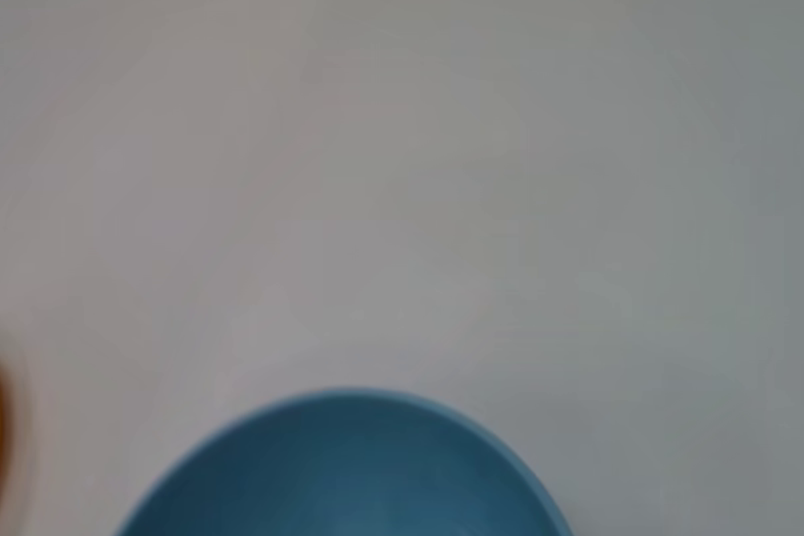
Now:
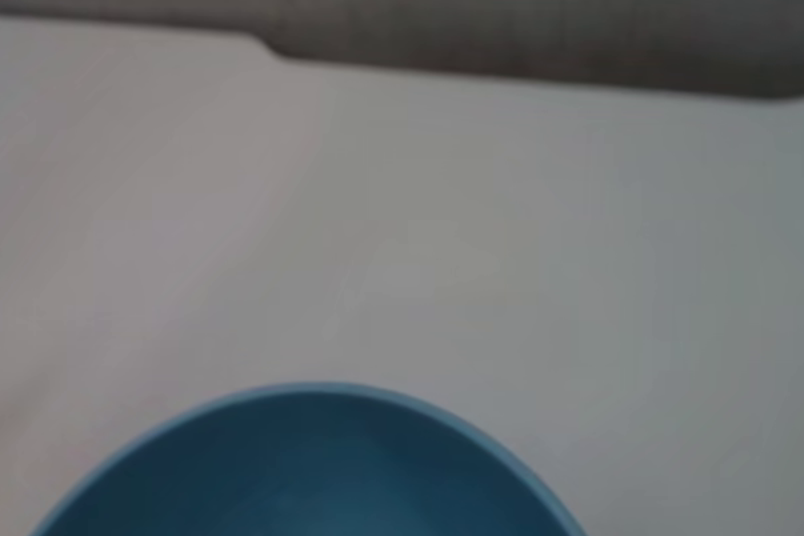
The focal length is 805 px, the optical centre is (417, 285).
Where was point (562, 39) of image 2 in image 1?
out of view
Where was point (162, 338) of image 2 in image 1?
[177, 242]
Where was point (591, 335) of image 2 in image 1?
[604, 184]
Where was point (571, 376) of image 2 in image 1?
[587, 229]
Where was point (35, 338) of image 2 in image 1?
[56, 258]
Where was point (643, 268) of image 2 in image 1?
[654, 105]
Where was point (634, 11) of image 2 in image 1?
out of view
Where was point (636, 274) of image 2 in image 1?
[647, 112]
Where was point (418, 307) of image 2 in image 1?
[425, 179]
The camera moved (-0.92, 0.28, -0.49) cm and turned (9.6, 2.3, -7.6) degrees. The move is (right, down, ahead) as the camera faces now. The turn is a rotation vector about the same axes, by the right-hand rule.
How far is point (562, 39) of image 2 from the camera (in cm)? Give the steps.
Match in image 1: out of view, so can't triangulate
Depth ~ 49.1 cm
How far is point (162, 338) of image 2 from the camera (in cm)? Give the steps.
Match in image 1: (177, 242)
Lens distortion: small
Without the rotation = (177, 242) rotated by (-9.6, -2.3, 7.6) degrees = (140, 343)
Shift in x = 140 - 162 = -22 px
Pixels from centre = 140 - 417 = -277 px
Depth = (focal length * move right - pixels from centre * move ahead) / shift = (805 * (-0.92) - (-277) * (-0.49)) / (-22) = (-740.6 - 135.73) / (-22) = -876.33 / (-22) = 39.8 cm
